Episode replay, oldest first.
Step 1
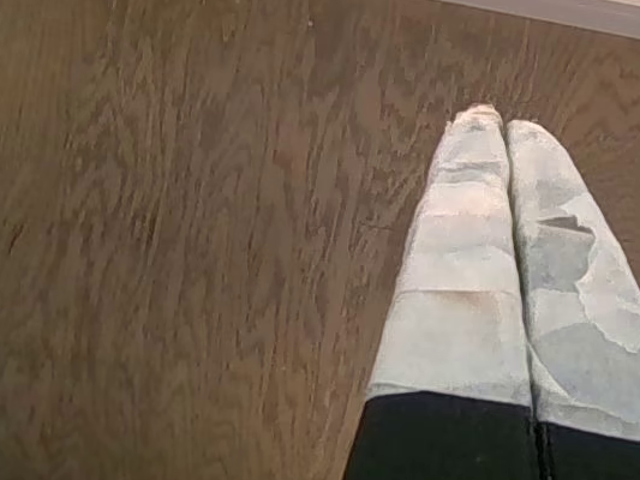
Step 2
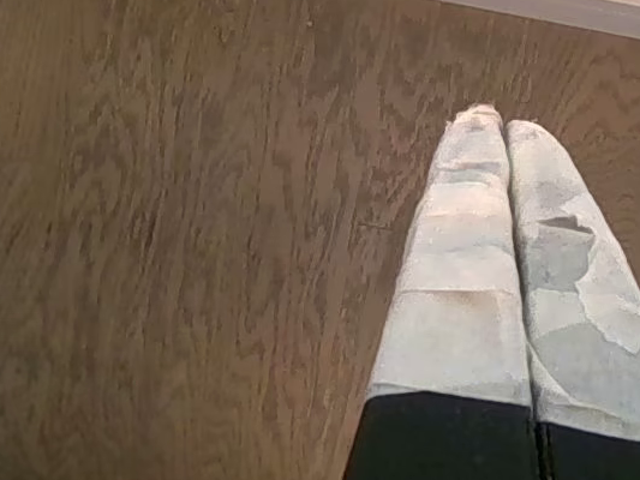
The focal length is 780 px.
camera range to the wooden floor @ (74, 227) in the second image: 711 mm
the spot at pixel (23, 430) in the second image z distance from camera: 685 mm
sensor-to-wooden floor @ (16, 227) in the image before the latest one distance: 716 mm
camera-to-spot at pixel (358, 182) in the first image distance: 703 mm
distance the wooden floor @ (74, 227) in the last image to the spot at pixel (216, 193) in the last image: 125 mm
